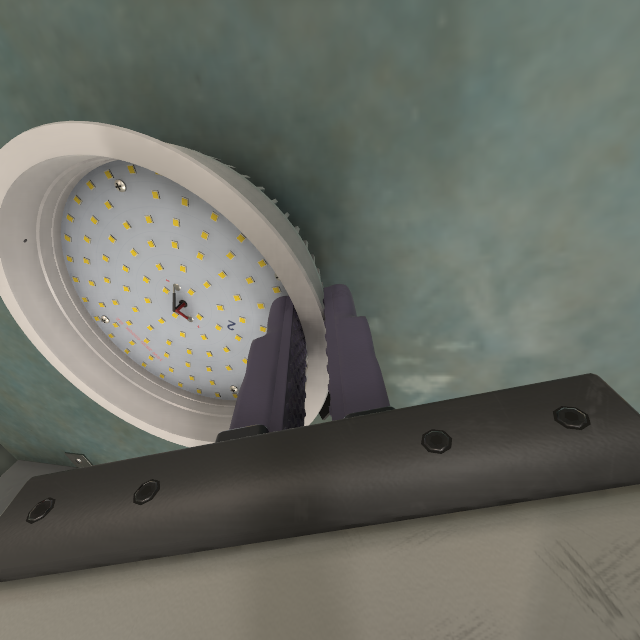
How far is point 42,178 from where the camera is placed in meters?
0.142

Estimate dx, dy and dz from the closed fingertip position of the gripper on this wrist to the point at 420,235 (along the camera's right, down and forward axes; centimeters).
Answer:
(4.9, -3.5, 1.1)

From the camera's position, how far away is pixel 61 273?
19.0cm

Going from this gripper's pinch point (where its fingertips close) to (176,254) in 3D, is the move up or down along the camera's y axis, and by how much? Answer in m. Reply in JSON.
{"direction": "up", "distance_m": 0.027}

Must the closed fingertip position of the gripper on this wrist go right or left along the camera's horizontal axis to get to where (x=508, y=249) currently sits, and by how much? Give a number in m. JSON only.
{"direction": "right", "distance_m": 0.086}

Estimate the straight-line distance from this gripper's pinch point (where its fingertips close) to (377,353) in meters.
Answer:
0.071

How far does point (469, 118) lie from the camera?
13.5 cm

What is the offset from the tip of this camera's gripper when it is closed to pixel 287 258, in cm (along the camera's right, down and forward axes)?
(-0.9, -1.7, -3.2)

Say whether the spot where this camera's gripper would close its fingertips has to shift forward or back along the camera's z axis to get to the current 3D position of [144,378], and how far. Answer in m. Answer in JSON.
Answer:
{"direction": "forward", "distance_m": 0.069}

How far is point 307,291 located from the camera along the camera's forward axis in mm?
126

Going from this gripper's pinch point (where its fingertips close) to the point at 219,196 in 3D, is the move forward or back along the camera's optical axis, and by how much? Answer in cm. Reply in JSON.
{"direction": "back", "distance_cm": 3.8}

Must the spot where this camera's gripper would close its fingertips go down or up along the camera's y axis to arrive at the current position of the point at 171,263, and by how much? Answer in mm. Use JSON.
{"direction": "up", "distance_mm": 23}

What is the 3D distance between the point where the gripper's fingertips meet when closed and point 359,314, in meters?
0.051

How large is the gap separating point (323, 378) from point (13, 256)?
155 millimetres

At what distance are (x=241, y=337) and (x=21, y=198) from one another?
0.355ft

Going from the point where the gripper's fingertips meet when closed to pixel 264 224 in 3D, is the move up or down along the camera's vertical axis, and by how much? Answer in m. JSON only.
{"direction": "up", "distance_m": 0.027}

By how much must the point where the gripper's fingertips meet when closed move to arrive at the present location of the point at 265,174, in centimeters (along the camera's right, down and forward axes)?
(-2.3, -6.4, 1.4)

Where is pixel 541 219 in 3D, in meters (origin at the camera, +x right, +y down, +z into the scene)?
(0.092, -0.042, 0.147)

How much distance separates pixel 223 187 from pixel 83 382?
15.7cm

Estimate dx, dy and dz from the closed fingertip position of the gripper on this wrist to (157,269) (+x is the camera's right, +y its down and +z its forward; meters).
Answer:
(-0.078, -0.021, 0.023)
